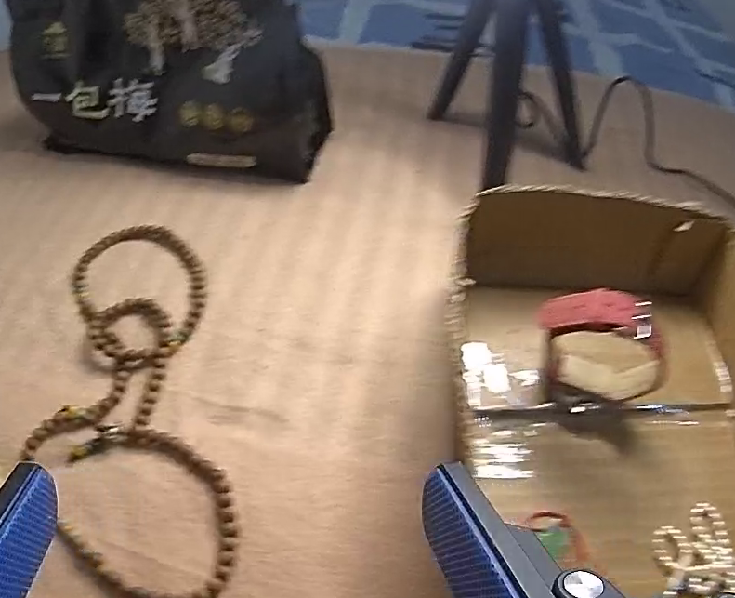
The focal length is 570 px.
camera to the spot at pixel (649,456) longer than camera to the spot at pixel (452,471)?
Yes
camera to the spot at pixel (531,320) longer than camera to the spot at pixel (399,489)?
Yes
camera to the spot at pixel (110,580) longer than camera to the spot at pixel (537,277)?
No
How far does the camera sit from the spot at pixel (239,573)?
About 20.9 centimetres
